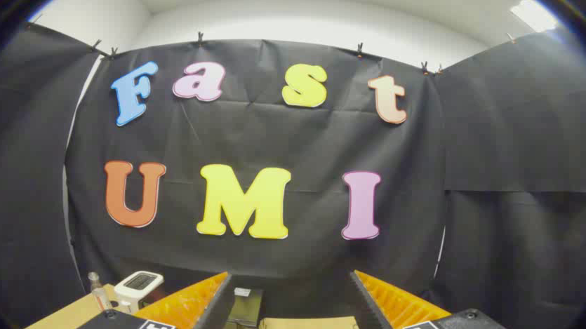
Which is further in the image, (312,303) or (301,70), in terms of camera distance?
(301,70)

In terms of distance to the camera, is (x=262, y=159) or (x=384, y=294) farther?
(x=262, y=159)

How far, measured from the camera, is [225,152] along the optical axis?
33.12 inches

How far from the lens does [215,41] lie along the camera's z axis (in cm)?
91.3

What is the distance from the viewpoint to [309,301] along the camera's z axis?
0.724 meters

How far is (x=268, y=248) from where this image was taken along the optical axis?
0.768 m

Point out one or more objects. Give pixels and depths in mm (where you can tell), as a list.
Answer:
- white kitchen scale [139, 285]: 511 mm
- small bottle [97, 290]
- toaster oven [242, 325]: 378 mm

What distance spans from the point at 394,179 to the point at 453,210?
0.317 metres

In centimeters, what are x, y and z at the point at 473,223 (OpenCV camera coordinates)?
(70.0, 23.5, 63.3)

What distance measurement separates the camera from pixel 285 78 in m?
0.906

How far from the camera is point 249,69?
0.905 meters

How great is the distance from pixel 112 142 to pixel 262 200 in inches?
29.75

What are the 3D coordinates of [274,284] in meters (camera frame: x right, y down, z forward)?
(-0.070, 0.508, 0.727)

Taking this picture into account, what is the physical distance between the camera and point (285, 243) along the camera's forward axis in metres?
0.777

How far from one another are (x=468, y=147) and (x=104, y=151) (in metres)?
1.578

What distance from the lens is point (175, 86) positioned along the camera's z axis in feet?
2.806

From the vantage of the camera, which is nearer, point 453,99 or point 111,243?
point 111,243

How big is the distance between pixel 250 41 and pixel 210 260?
1.119 m
